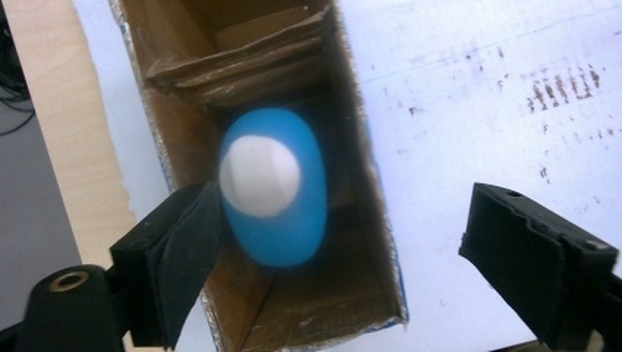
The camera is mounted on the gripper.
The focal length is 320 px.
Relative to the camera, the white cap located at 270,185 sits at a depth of 12 cm.
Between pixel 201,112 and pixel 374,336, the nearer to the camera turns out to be pixel 201,112.
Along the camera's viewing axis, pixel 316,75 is 24 cm out.
